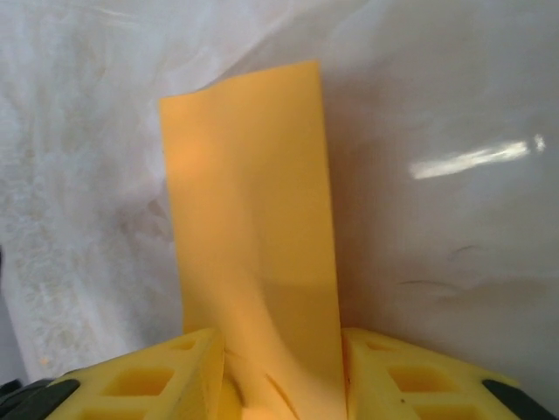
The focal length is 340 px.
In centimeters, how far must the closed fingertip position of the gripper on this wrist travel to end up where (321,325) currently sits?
1.2

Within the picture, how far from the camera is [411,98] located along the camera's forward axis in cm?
7.2

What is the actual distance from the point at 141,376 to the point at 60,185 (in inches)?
7.93

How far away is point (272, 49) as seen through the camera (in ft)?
0.305

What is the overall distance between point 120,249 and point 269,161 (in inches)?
5.01

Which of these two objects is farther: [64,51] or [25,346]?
[25,346]

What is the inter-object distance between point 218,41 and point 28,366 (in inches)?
21.40

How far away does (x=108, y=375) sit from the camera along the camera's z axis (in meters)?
0.065

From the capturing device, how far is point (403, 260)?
8.1 cm

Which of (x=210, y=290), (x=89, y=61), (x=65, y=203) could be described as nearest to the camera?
(x=210, y=290)

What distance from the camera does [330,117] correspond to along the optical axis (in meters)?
0.086

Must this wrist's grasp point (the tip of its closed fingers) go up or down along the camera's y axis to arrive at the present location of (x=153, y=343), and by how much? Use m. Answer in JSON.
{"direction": "down", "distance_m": 0.034}

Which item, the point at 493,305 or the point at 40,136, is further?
the point at 40,136

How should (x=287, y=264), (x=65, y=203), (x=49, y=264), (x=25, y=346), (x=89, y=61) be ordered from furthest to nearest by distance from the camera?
(x=25, y=346) → (x=49, y=264) → (x=65, y=203) → (x=89, y=61) → (x=287, y=264)

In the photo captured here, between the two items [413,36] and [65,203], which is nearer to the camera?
[413,36]

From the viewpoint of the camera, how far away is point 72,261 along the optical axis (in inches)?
9.52

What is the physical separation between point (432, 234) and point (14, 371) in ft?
2.136

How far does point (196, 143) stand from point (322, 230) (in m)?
0.052

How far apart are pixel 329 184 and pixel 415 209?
0.89 inches

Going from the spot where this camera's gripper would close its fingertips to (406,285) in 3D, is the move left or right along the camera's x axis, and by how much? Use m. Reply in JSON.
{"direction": "right", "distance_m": 0.030}

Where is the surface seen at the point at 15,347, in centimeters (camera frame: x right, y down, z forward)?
(-39.5, 20.0, 50.8)

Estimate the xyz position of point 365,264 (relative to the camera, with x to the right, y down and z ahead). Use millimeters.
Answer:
(22, 13, 88)

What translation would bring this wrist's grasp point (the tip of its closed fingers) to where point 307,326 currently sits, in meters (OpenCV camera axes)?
(0.007, -0.003, 0.004)

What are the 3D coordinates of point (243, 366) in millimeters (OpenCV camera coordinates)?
(-13, 54, 121)

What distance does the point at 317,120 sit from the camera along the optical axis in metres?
0.084

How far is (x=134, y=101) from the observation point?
14.4 cm

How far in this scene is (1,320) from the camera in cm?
50.0
